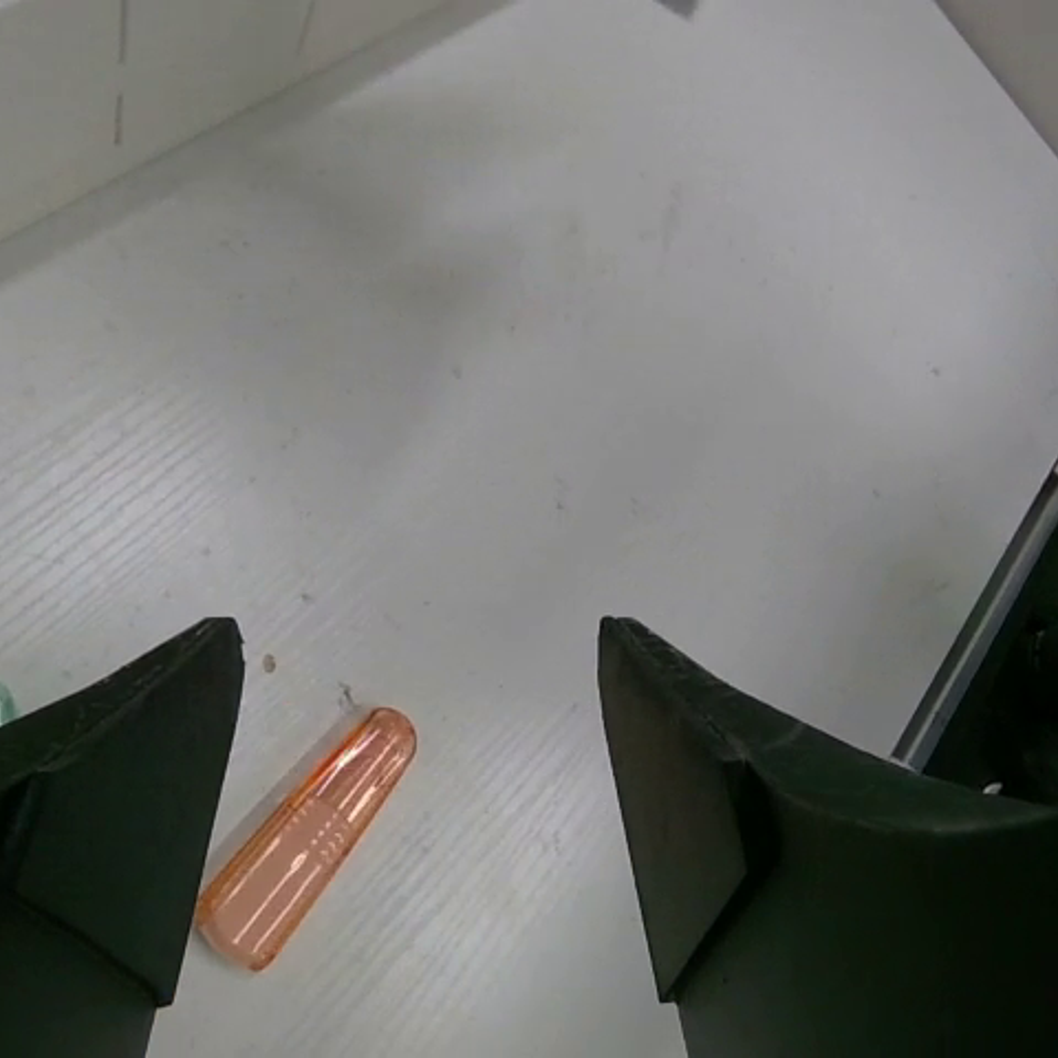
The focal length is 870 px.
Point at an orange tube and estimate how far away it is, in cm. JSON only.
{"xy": [314, 834], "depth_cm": 25.2}
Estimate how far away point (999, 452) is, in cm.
43.5
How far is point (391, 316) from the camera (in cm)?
31.8
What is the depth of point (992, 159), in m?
0.500
